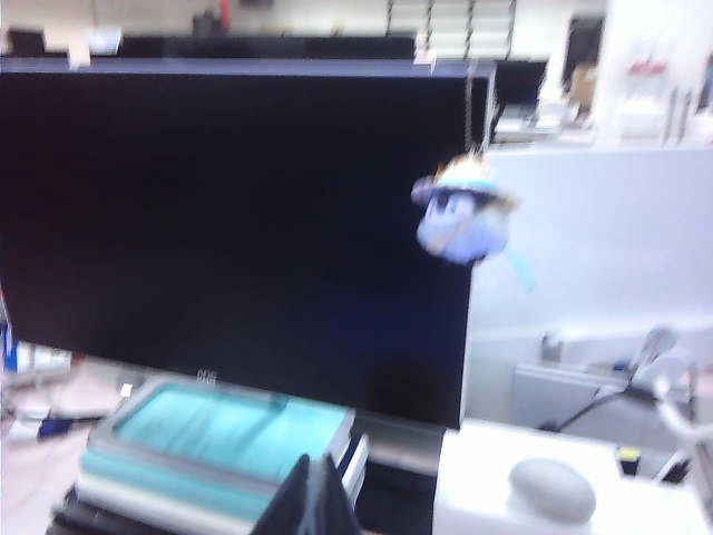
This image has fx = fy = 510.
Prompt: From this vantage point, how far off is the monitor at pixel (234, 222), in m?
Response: Its depth is about 0.453 metres.

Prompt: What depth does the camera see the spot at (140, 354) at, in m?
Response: Depth: 0.556 metres.

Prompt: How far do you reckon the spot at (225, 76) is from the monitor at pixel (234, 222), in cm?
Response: Straight line: 12.2 centimetres.

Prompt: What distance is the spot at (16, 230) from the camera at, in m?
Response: Close to 0.543 metres.

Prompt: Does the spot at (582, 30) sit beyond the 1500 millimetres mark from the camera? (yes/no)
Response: yes

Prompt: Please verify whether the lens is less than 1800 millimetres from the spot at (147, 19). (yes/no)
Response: no

